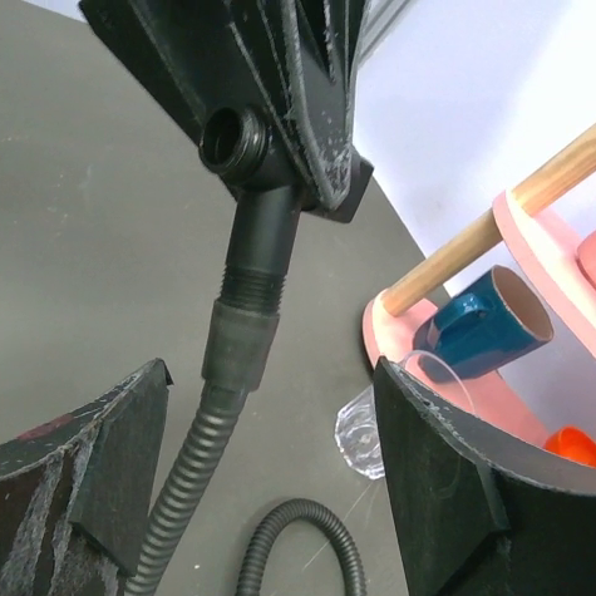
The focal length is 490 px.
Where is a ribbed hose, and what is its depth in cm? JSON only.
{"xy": [191, 473], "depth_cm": 15.0}
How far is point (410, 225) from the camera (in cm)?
77.6
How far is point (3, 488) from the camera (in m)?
0.06
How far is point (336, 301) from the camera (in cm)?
52.4
